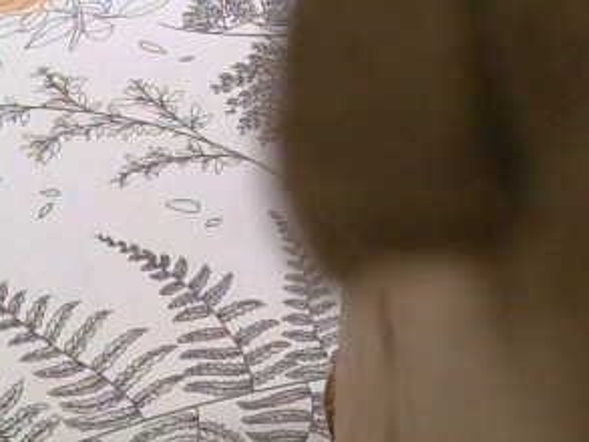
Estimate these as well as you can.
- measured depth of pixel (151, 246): 19.8 cm
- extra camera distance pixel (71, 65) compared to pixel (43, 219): 3.2 cm
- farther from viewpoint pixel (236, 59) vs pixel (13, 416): Pixel (236, 59)
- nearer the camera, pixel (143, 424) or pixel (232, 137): Pixel (143, 424)
